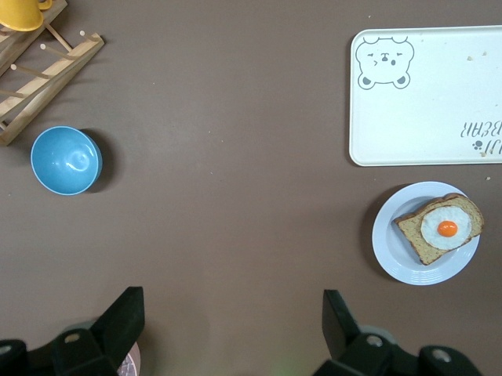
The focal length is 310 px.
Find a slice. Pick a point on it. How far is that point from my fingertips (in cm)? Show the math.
Where the fingertips would meet: at (234, 306), depth ~ 16.4 cm
Slice: at (410, 223), depth ~ 59.9 cm
Ahead = object depth - fingertip depth = 59.9 - 16.4 = 43.5 cm
Right of the fingertips ~ 32.2 cm
Down from the fingertips ~ 0.2 cm
Distance = sqrt(ahead**2 + right**2 + down**2) = sqrt(43.5**2 + 32.2**2 + 0.2**2) = 54.1 cm
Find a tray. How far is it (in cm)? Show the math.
Location: (426, 97)
Edge pixels: (425, 28), (425, 164)
Span in pixels = 164 - 28 = 136 px
True span ~ 26.7 cm
Distance from the camera = focal length * true span / span in pixels = 310 * 26.7 / 136 = 60.9 cm
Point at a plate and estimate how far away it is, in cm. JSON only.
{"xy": [396, 256], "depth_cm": 63.8}
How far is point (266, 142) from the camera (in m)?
0.63
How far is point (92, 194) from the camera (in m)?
0.65
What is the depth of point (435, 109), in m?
0.61
